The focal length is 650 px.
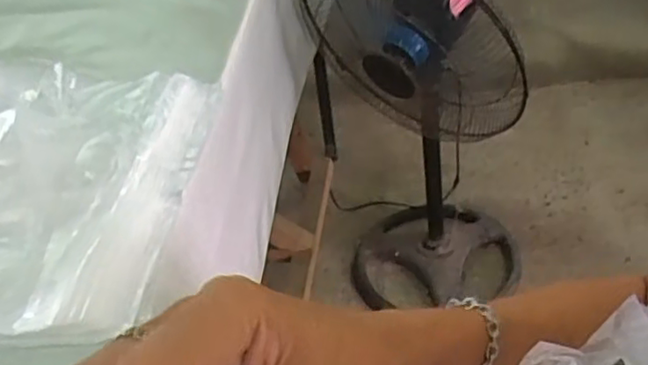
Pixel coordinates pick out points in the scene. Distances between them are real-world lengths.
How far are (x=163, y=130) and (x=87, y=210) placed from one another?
11.0 centimetres

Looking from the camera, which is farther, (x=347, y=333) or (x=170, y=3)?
(x=170, y=3)

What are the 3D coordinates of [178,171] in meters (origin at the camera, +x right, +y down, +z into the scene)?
(-0.120, -0.009, 0.580)

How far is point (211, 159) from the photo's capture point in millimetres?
642

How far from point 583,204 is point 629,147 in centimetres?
26.7

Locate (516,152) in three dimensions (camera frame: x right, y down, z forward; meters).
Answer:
(0.495, -0.077, 1.607)

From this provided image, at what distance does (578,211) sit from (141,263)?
4.094 ft

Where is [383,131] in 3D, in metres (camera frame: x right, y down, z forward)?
(0.175, -0.143, 1.824)

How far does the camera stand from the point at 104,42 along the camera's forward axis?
782 millimetres

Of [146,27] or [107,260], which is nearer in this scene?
[107,260]

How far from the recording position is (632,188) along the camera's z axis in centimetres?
150.6

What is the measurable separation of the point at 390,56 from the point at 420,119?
176mm

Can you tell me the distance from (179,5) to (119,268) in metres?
0.45

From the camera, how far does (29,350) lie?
45.2 centimetres

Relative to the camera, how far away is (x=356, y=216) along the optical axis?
5.309ft

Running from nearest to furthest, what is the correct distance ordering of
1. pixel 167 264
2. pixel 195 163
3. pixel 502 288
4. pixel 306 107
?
pixel 167 264 < pixel 195 163 < pixel 502 288 < pixel 306 107

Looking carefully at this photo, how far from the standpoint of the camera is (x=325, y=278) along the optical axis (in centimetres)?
150.6

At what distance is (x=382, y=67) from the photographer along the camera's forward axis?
977mm

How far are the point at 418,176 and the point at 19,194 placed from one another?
116.7 centimetres

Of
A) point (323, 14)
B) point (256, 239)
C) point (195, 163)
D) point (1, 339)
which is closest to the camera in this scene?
point (1, 339)

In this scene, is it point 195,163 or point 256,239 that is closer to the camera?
point 195,163

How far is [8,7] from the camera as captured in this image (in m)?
0.88

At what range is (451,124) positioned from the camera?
1.10 m
